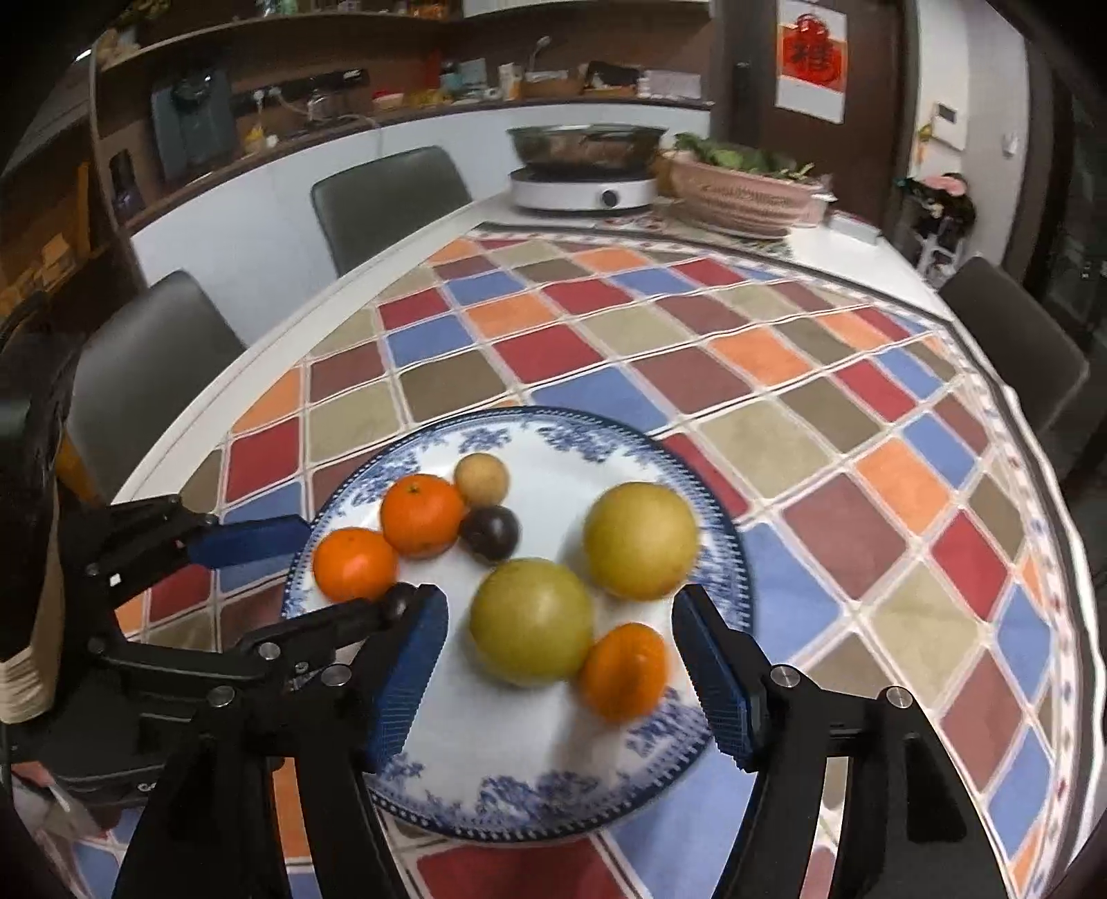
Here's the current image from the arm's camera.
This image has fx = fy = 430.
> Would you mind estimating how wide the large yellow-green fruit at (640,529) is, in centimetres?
4.5 cm wide.
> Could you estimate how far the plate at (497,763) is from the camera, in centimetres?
Looks like 13.2 cm.
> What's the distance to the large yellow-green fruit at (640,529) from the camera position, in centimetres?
Depth: 15.4 cm.
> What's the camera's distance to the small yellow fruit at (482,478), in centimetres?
Close to 19.8 cm.
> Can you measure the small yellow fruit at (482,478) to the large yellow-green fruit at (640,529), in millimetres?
Roughly 81 mm in a straight line.
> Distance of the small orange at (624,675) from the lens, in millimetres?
It's roughly 134 mm from the lens.
